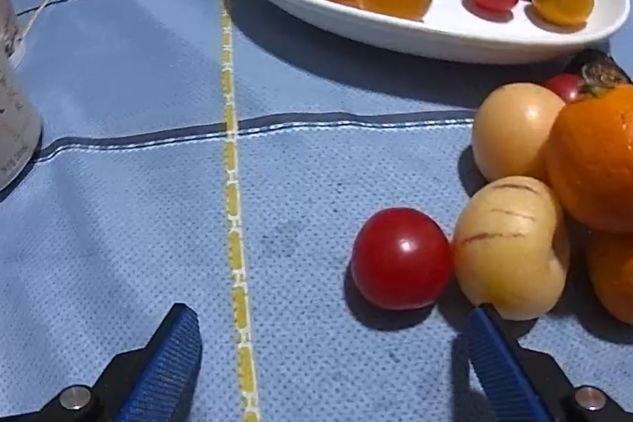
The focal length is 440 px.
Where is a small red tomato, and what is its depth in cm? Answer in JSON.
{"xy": [402, 255], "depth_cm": 11.6}
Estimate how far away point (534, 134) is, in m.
0.131
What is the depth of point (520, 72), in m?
0.200
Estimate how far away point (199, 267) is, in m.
0.143
